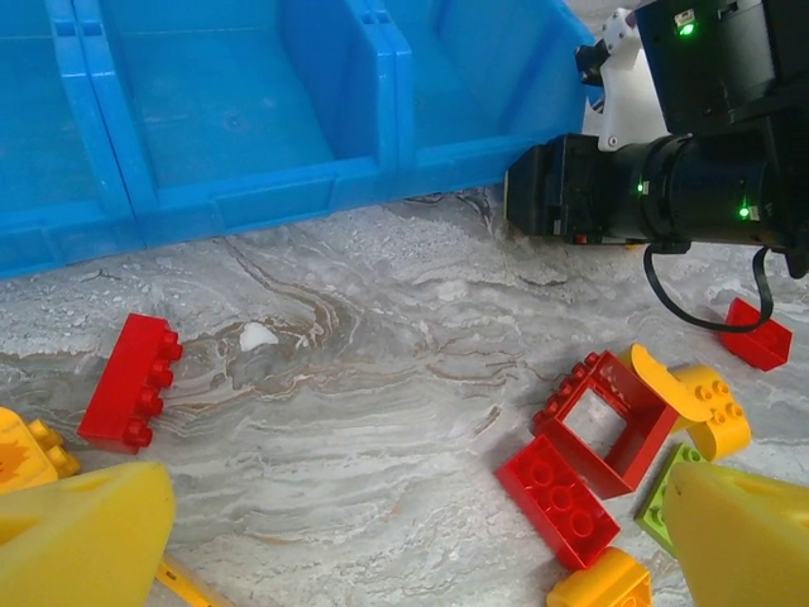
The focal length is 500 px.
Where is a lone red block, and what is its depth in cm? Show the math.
Position in the image: (127, 382)
Edge pixels: (110, 445), (161, 319)
Size in the image = √((161 - 110)² + (445 - 319)²) = 136 px
True size ≈ 6.4 cm
Distance = focal length · true size / size in the image = 500 · 6.4 / 136 = 23.5 cm
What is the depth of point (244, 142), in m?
0.362
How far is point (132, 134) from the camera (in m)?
0.231
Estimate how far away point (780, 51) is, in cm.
19.2
